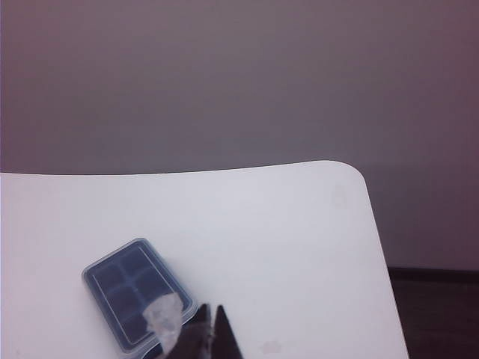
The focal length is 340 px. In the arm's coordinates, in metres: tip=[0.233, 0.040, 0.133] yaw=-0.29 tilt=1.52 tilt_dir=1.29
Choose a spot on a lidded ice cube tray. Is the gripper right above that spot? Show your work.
Lidded ice cube tray: at (132, 292)
Spot straight below the gripper: below the image
Gap right in the image ≈ -0.110 m
Gap up in the image ≈ 0.131 m
Image right, in the arm's axes = (cos(yaw), sin(yaw)) = (cos(-0.29), sin(-0.29)) = (0.958, -0.286)
Image up, in the arm's axes = (-sin(yaw), cos(yaw)) = (0.286, 0.958)
Move = gap right × image right + gap up × image up = -0.110 × (0.958, -0.286) + 0.131 × (0.286, 0.958) = (-0.068, 0.157) m
Target = tip + move = (0.233, 0.040) + (-0.068, 0.157) = (0.165, 0.197) m
Distance to move = √((-0.068)² + 0.157²) = 0.171 m
Lined up (within 0.02 m)? 0.171 ≥ 0.02, so no
